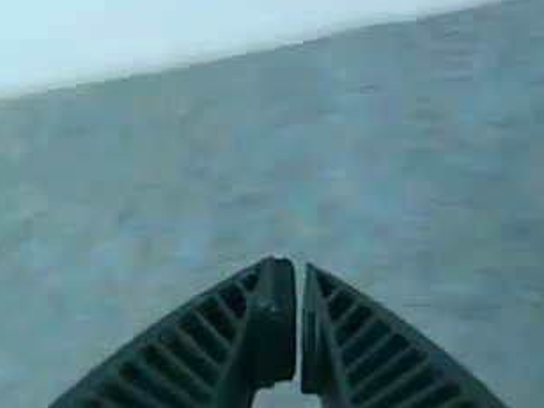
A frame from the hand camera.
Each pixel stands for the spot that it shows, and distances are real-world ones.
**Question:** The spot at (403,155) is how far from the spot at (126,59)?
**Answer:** It's about 168mm.

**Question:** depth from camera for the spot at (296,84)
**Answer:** Close to 444mm.

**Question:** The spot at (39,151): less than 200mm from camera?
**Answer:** No

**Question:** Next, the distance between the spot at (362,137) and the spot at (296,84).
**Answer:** Around 52mm, point to point.

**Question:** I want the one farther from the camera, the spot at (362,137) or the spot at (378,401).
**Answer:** The spot at (362,137) lies farther out.

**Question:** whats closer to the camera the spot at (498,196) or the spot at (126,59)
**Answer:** Looks like the spot at (498,196).

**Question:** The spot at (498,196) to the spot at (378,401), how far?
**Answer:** I get 310mm.

